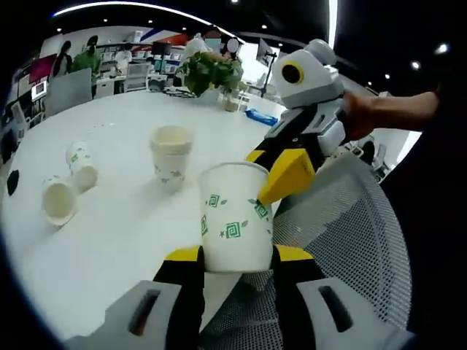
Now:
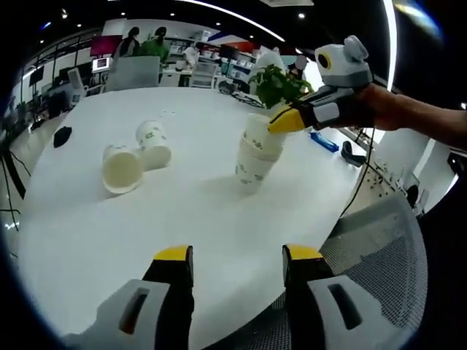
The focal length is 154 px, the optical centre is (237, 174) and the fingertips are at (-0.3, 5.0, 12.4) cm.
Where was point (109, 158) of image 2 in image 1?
[44, 193]
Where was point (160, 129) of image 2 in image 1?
[83, 149]
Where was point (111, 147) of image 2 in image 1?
[44, 182]
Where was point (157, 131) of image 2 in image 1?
[81, 152]
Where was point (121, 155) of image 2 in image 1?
[53, 187]
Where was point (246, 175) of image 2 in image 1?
[164, 174]
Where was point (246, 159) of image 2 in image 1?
[160, 158]
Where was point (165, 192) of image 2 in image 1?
[99, 210]
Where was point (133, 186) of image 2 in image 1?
[72, 213]
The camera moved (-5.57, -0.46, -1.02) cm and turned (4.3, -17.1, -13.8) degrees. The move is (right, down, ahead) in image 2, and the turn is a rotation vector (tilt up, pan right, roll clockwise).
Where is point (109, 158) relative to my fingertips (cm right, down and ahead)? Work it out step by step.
Match in image 1: (44, 193)
Lens distortion: too large to triangulate
Depth by eye ≈ 16.6 cm
Right of the camera ≈ -18.6 cm
Down from the camera ≈ -2.4 cm
From the fingertips = (right, down, depth) − fingertips = (-18.6, -2.4, 16.6) − (-0.3, 5.0, 12.4) = (-18.3, -7.4, 4.2) cm
Between the fingers? no
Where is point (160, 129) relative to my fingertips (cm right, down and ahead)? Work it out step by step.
Match in image 1: (83, 149)
Lens distortion: too large to triangulate
Depth by eye ≈ 27.1 cm
Right of the camera ≈ -15.5 cm
Down from the camera ≈ -9.0 cm
From the fingertips = (right, down, depth) − fingertips = (-15.5, -9.0, 27.1) − (-0.3, 5.0, 12.4) = (-15.2, -14.0, 14.7) cm
Between the fingers? no
